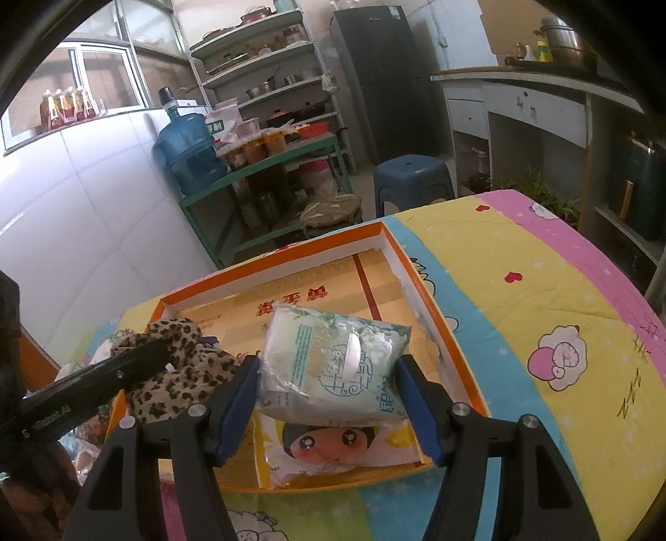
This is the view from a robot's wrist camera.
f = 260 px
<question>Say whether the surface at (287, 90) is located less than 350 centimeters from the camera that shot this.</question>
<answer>yep</answer>
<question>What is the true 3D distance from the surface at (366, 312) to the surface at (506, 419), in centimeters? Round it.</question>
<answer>14</answer>
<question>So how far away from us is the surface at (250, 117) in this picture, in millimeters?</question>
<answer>1807</answer>
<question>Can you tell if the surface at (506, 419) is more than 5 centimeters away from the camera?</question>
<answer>yep</answer>
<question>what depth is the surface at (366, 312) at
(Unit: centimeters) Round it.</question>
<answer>21</answer>
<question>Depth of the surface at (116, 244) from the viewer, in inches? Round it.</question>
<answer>24</answer>
